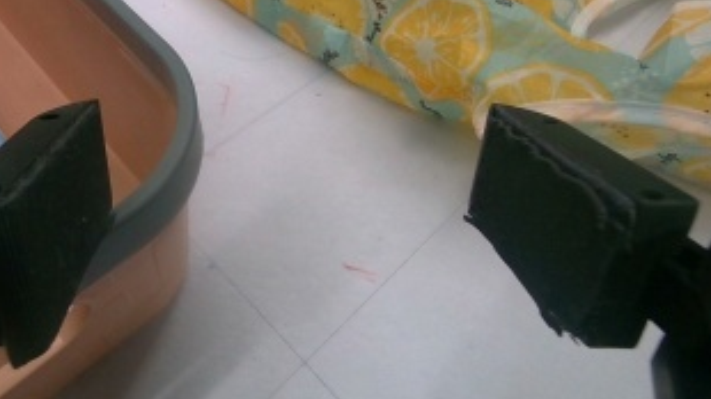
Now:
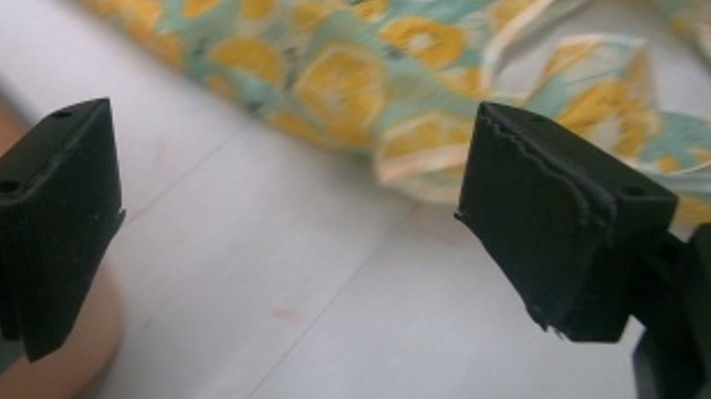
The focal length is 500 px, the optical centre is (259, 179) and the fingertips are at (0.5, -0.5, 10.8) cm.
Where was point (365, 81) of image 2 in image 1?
[468, 27]
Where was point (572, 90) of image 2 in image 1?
[698, 52]
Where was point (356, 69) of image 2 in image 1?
[457, 16]
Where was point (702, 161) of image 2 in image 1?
out of view
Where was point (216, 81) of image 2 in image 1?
[289, 29]
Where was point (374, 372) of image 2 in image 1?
[451, 334]
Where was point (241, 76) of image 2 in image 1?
[319, 24]
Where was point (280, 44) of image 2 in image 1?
out of view
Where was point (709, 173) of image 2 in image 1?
out of view
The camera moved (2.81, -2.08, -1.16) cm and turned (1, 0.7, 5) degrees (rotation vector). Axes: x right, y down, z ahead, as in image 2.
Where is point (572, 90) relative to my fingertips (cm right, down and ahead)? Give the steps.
In image 1: (698, 52)
Lens distortion: small
With the camera's turn undone = (698, 52) rotated by (-1, -0.7, -5) degrees = (673, 26)
Shift in x = 673 - 572 = 101 px
Pixels from centre = 673 - 259 = 414 px
Depth = (focal length * move right - pixels from centre * move ahead) / shift = (500 * 2.81 - 414 * (-1.16)) / 101 = (1405 - (-480.24)) / 101 = 1885.24 / 101 = 18.7 cm
Right of the camera ~ 11.9 cm
Down from the camera ~ -3.3 cm
From the fingertips = (right, down, depth) - fingertips = (11.9, -3.3, 18.7) - (0.5, -0.5, 10.8) = (11.4, -2.8, 7.9) cm
Is that point where the fingertips would close? no
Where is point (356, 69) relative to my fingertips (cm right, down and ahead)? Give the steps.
In image 1: (457, 16)
Lens distortion: small
With the camera's turn undone = (457, 16) rotated by (-1, -0.7, -5) degrees = (434, 10)
Shift in x = 434 - 356 = 78 px
Pixels from centre = 434 - 259 = 175 px
Depth = (focal length * move right - pixels from centre * move ahead) / shift = (500 * 2.81 - 175 * (-1.16)) / 78 = (1405 - (-203)) / 78 = 1608 / 78 = 20.6 cm
Right of the camera = (x - centre x) * depth / focal length = (356 - 259) * 20.6 / 500 = 4.0 cm
Down from the camera = (y - centre y) * depth / focal length = (69 - 179) * 20.6 / 500 = -4.5 cm
From the fingertips = (right, down, depth) - fingertips = (4.0, -4.5, 20.6) - (0.5, -0.5, 10.8) = (3.5, -4.0, 9.8) cm
Is that point where the fingertips would close? no
